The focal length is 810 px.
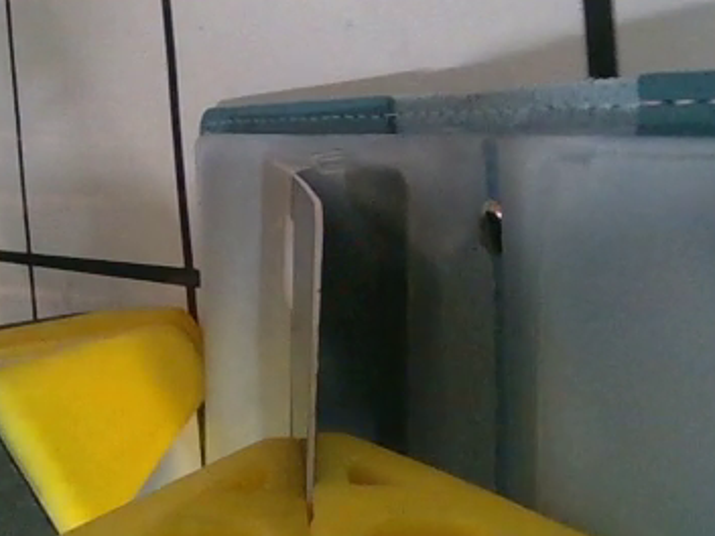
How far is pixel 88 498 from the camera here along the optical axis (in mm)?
129

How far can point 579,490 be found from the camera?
0.313 ft

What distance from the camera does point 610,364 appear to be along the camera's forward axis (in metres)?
0.090

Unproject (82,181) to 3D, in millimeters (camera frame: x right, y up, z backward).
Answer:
(-73, 23, -207)

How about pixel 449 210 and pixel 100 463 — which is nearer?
pixel 449 210

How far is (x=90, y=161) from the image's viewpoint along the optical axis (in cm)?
20.1

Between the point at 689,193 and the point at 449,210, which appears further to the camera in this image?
the point at 449,210

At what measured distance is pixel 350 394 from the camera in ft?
0.359

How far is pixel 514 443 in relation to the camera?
0.101 meters

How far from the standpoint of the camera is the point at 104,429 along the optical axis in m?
0.134

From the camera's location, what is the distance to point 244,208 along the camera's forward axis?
14.4 cm

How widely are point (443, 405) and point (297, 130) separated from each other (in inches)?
1.98

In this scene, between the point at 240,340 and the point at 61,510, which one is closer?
the point at 61,510

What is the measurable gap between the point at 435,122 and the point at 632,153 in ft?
0.097

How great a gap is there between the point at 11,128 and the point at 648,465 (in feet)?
0.716

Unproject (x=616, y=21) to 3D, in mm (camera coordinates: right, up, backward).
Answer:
(29, 28, -91)

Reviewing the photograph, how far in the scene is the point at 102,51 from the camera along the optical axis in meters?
0.188

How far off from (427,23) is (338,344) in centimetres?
4.6

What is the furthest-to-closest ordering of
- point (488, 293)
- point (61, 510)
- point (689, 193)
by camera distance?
point (61, 510)
point (488, 293)
point (689, 193)

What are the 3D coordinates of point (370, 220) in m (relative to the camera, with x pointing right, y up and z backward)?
(0.002, 0.007, -0.110)

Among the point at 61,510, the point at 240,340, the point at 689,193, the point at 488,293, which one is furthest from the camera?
the point at 240,340

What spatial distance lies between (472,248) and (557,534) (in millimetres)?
40

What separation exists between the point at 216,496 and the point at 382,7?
74 mm
